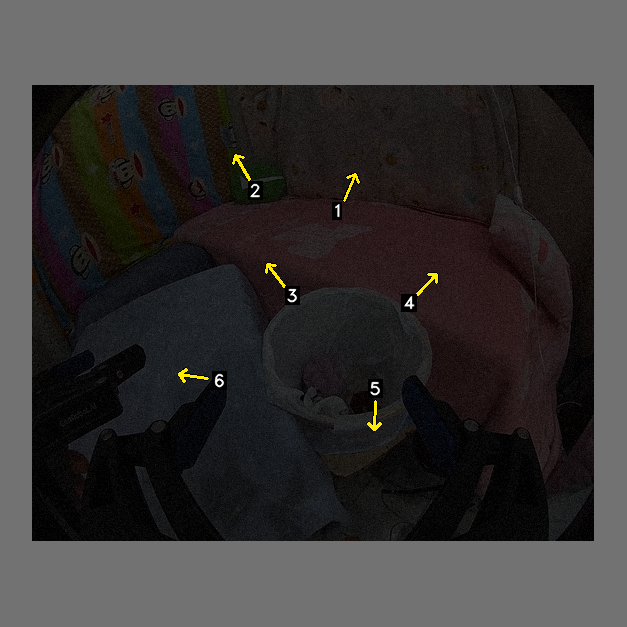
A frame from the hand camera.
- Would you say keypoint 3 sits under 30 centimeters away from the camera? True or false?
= False.
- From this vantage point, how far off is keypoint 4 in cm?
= 39.2
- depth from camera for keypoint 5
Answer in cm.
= 23.3
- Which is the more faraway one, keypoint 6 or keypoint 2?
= keypoint 2
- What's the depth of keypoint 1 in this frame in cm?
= 85.4
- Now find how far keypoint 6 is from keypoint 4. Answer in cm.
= 51.7
